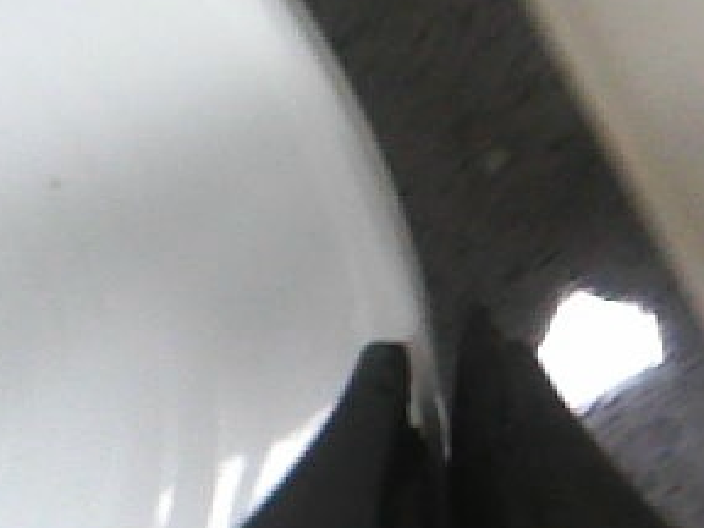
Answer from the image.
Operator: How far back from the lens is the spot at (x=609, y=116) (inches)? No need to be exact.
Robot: 7 in.
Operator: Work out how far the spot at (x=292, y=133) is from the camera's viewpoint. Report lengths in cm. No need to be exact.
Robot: 15 cm.
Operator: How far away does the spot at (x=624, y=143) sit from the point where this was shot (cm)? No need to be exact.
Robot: 18 cm.
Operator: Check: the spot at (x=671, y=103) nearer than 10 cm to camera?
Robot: No.
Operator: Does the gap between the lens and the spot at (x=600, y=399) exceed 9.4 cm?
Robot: Yes.
